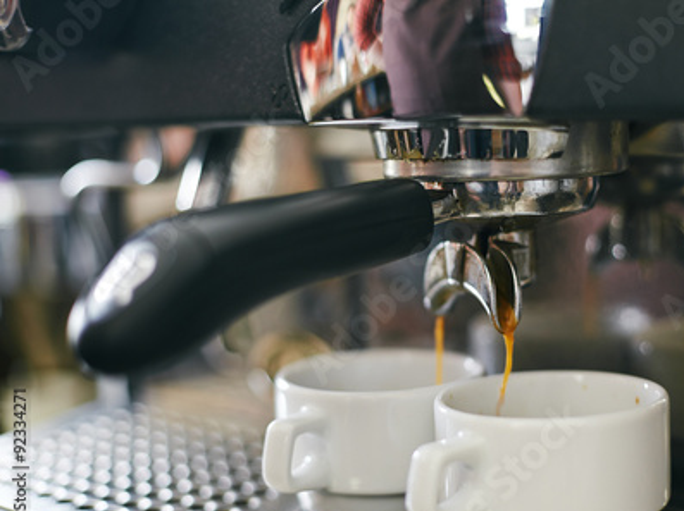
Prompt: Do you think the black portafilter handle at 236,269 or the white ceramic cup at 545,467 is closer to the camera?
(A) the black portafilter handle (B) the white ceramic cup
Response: (A) the black portafilter handle

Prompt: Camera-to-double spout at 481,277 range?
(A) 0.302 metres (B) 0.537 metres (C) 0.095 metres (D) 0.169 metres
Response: (B) 0.537 metres

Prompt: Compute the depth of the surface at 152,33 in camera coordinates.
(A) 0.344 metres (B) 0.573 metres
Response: (B) 0.573 metres

